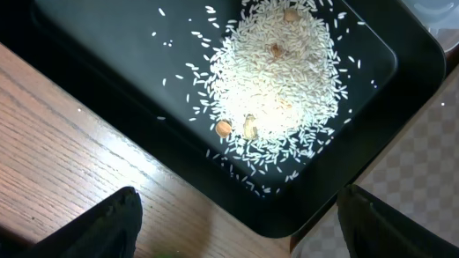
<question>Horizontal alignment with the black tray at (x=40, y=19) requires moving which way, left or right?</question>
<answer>Left.</answer>
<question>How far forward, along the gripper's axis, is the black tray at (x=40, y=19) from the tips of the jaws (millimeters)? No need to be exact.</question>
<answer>About 146 mm.</answer>
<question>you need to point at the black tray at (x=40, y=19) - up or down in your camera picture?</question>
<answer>Up.</answer>
